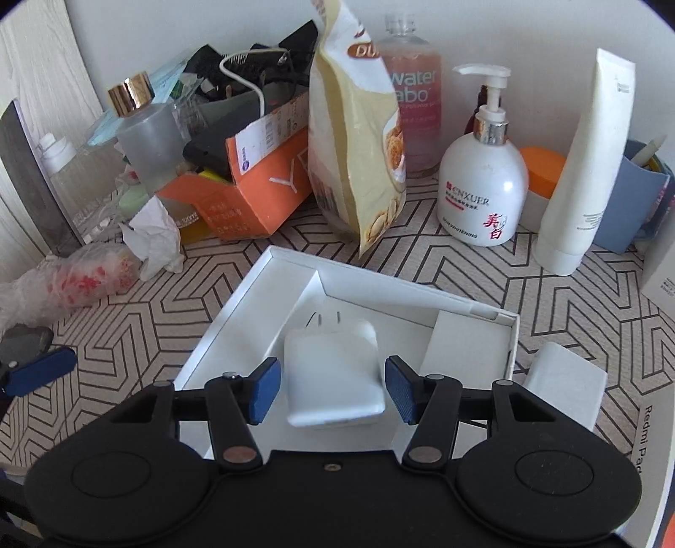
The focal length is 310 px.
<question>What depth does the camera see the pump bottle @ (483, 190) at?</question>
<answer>~20.4 cm.</answer>
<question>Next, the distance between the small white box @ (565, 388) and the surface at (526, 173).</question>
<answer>~16.4 cm.</answer>
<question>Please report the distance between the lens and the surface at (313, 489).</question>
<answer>~4.9 cm.</answer>
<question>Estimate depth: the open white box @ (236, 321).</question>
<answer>~19.5 cm.</answer>
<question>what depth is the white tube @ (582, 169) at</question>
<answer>~14.2 cm.</answer>
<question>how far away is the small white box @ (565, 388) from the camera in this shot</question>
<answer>~13.9 cm.</answer>
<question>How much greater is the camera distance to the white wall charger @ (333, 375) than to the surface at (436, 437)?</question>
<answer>~10.2 cm.</answer>
